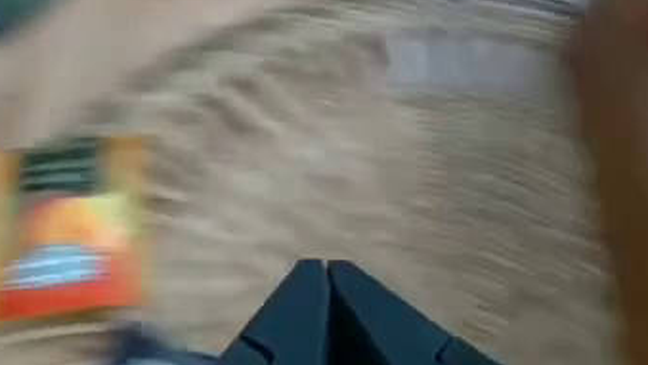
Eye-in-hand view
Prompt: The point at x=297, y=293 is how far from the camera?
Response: Around 3.6 inches.

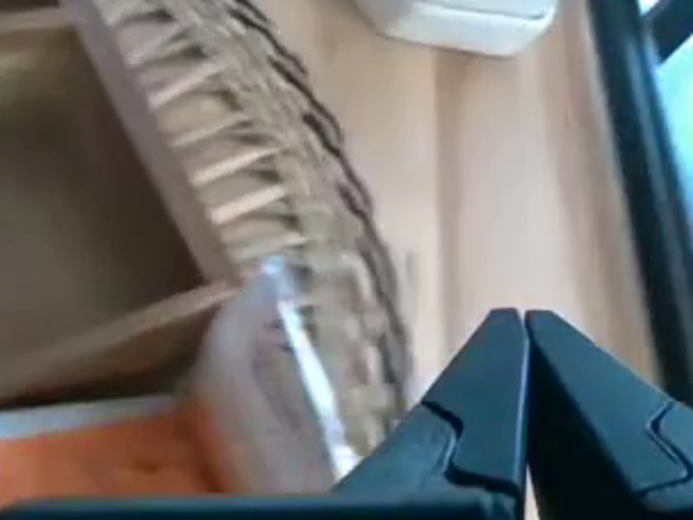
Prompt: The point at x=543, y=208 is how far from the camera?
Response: Around 11.4 inches.

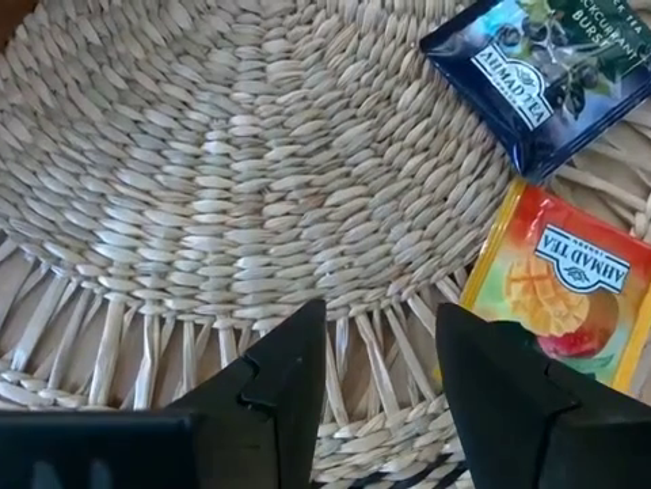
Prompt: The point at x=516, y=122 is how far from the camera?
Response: Around 5.6 inches.

